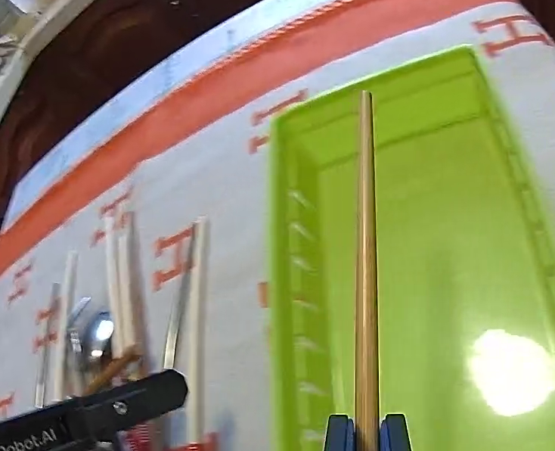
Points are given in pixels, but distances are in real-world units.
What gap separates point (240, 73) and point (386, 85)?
0.194m

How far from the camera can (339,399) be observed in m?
0.202

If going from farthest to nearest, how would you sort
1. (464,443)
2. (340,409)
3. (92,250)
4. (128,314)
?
(92,250)
(128,314)
(340,409)
(464,443)

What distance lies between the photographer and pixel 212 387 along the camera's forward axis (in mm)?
248

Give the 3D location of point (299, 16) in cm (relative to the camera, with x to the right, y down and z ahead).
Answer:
(1.2, -19.3, 39.6)

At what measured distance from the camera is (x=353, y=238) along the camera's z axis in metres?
0.243

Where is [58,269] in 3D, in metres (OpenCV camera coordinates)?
(-0.211, 0.033, 0.408)

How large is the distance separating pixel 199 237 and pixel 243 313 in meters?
0.073

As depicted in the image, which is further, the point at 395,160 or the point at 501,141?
the point at 395,160

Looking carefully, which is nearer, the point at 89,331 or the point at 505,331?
the point at 505,331

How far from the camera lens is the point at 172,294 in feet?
0.985

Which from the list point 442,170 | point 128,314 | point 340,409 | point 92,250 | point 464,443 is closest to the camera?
point 464,443

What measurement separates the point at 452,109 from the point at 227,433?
0.692ft

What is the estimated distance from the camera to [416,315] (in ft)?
0.672

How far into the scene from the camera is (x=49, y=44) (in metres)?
0.848

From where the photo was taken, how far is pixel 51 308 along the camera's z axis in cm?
38.8

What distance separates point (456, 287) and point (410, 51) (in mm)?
178

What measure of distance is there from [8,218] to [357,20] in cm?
51.4

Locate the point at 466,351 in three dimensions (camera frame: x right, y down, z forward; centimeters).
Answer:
(8.2, 5.4, 18.4)

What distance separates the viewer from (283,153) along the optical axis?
25.1 centimetres

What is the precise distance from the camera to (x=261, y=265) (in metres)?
0.270

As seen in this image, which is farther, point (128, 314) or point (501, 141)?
point (128, 314)

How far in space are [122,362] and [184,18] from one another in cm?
76.0
